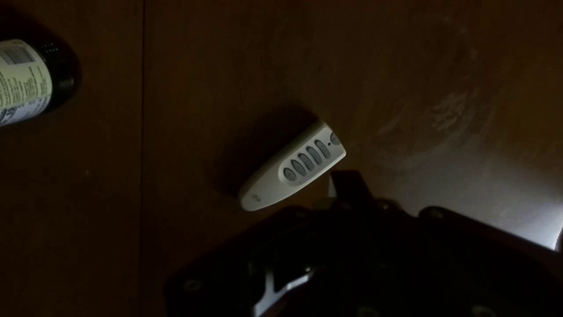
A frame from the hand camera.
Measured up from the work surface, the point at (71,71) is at two centimetres.
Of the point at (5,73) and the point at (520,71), the point at (5,73) is higher.
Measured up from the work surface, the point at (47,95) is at six centimetres.
